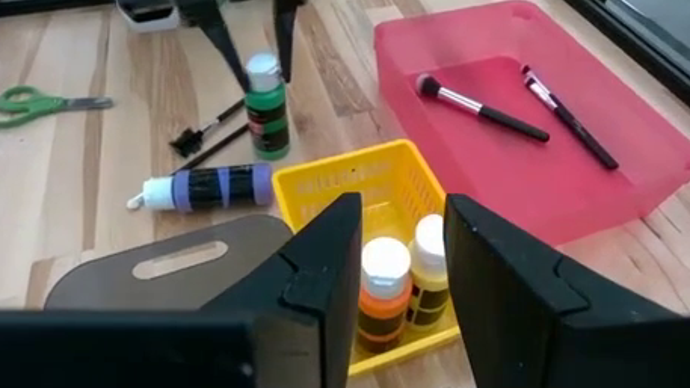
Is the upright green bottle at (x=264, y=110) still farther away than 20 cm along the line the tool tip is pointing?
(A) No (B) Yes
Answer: B
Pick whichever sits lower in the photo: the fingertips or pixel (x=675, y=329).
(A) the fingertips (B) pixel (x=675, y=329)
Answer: B
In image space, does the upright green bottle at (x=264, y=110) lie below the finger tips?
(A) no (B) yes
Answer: A
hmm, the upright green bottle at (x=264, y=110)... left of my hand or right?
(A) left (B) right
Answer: A
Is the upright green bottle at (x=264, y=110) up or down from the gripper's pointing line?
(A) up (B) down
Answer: B
